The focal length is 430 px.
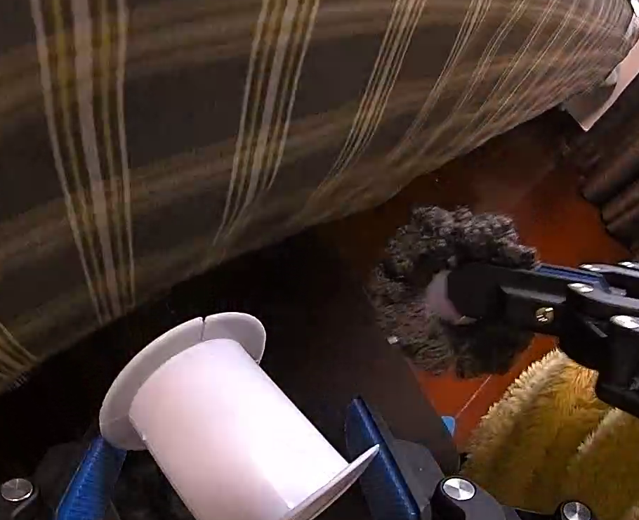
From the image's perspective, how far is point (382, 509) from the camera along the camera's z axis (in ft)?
0.27

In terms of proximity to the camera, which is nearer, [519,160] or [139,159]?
[139,159]

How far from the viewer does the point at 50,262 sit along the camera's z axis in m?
0.08

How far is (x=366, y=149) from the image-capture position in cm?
13.4

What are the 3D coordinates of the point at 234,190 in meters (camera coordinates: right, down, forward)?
(-0.020, -0.017, 0.104)

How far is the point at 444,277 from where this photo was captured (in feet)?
0.46

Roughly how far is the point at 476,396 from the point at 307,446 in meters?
0.56

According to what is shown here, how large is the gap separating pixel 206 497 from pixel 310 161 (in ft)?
0.29

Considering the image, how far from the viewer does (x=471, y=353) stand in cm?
13.6

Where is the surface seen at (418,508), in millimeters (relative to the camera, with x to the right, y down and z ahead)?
(21, 46, 71)

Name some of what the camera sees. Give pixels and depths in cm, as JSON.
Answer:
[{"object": "white plastic spool", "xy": [232, 446], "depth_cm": 7.5}]

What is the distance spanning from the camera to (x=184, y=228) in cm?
10.3

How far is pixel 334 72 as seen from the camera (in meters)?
0.09

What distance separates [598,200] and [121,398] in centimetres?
121.6

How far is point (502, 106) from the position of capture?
0.21 metres

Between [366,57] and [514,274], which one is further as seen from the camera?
[514,274]

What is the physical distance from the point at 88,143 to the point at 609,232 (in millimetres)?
1207

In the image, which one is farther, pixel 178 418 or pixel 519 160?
pixel 519 160
